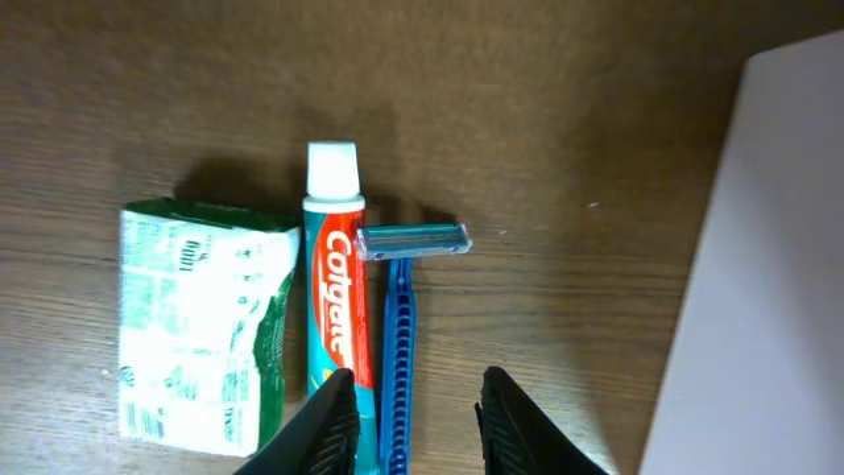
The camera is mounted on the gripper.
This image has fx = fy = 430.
To touch the green-white packet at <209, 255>, the robot must shift its gripper 70 millimeters left, 6 millimeters up and 52 millimeters forward.
The distance from the fingertips to the toothpaste tube at <338, 325> is 66 millimeters.
